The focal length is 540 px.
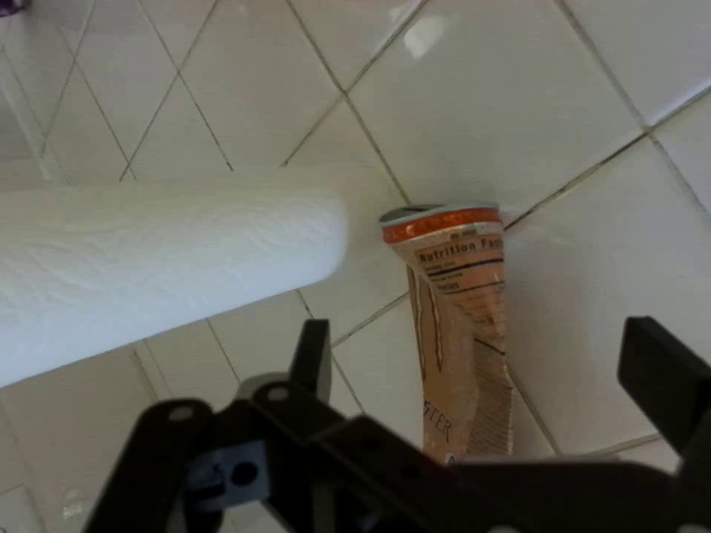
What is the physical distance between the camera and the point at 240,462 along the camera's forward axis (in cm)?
11.4

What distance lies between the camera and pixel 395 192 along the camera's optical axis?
293mm

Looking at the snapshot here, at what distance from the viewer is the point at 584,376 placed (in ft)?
0.810

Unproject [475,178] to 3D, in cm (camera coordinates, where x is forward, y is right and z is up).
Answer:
(26.1, 5.8, 4.2)

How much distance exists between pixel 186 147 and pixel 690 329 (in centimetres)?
34.6

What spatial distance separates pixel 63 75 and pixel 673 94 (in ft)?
1.659

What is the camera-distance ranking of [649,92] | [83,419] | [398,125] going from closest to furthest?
[649,92]
[398,125]
[83,419]

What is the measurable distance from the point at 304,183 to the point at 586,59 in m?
0.132

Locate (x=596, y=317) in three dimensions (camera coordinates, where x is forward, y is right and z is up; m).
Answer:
(0.237, 0.107, -0.023)

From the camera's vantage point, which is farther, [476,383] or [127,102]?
[127,102]

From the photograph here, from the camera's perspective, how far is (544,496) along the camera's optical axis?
0.282ft

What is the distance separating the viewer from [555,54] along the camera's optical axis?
225mm

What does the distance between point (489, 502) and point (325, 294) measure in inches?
10.89

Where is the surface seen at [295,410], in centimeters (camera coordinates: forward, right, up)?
(11.0, -1.2, -2.9)

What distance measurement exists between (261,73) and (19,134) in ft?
1.258

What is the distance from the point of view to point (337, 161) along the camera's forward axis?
31.6cm

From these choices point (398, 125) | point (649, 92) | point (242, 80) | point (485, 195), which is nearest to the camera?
point (649, 92)

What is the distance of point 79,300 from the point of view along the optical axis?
0.174 m

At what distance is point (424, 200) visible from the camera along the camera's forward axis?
28.3cm

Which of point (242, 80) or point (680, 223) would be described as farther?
point (242, 80)

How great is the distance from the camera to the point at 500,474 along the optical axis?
0.297 feet

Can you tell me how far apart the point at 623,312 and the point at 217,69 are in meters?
0.291

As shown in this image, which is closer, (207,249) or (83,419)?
(207,249)
